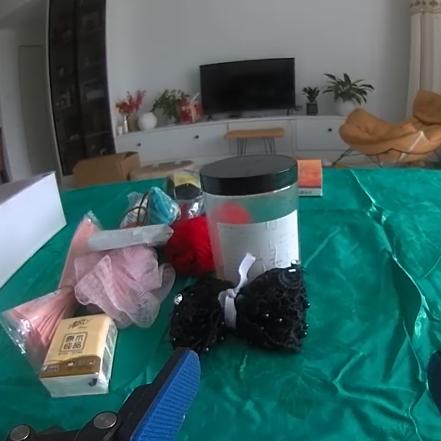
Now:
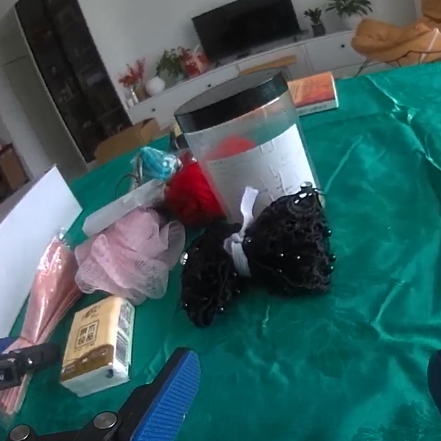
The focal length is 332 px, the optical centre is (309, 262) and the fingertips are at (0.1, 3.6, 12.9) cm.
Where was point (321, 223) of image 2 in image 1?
[303, 296]
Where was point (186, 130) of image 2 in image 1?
[209, 192]
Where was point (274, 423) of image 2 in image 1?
out of view
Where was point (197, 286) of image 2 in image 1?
[187, 326]
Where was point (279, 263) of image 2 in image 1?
[263, 322]
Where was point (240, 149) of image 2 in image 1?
[249, 221]
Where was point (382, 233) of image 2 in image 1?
[347, 314]
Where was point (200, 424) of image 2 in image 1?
out of view
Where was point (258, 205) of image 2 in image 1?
[253, 270]
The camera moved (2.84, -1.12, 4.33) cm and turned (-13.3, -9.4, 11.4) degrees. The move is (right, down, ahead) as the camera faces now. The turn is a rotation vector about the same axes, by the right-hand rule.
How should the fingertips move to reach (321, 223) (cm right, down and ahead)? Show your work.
In image 1: (303, 296)
Lens distortion: small
Without the rotation = (303, 296) rotated by (13.3, 9.4, -11.4) degrees = (357, 214)
Disparity in x = 357 − 321 = 36 px
Pixels from centre = 357 − 309 = 48 px
Depth = (focal length × move right − pixels from centre × move ahead) ÷ disparity = (332 × 2.84 − 48 × 4.33) ÷ 36 = (942.88 − 207.84) ÷ 36 = 735.04 ÷ 36 = 20.4 cm
Right of the camera = (x − centre x) × depth ÷ focal length = (321 − 309) × 20.4 ÷ 332 = 0.7 cm
Down from the camera = (y − centre y) × depth ÷ focal length = (223 − 262) × 20.4 ÷ 332 = -2.4 cm
Offset = (right, down, depth) − fingertips = (0.7, -2.4, 20.4) − (0.1, 3.6, 12.9) = (0.6, -6.0, 7.5) cm
If I closed now, would that point be between the fingertips? no
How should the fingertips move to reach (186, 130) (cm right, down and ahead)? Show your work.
In image 1: (209, 192)
Lens distortion: too large to triangulate
Depth by eye ≈ 20.3 cm
Right of the camera ≈ -8.4 cm
Down from the camera ≈ -9.0 cm
Offset = (right, down, depth) − fingertips = (-8.4, -9.0, 20.3) − (0.1, 3.6, 12.9) = (-8.5, -12.6, 7.4) cm
If I closed now, would that point be between the fingertips? no
